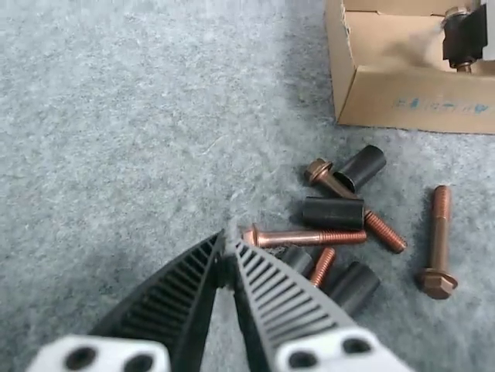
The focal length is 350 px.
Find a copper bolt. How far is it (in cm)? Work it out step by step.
Location: (264, 239)
Endpoints: (242, 235), (362, 242)
Size in the image = √((362 - 242)² + (242 - 235)²) = 120 px
Actual size ≈ 7.0 cm
Distance = focal length × actual size / size in the image = 350 × 7.0 / 120 = 20.4 cm
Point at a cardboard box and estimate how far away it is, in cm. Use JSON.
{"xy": [392, 80], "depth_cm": 22.1}
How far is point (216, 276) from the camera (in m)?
0.122
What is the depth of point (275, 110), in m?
0.266
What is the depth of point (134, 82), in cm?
28.0
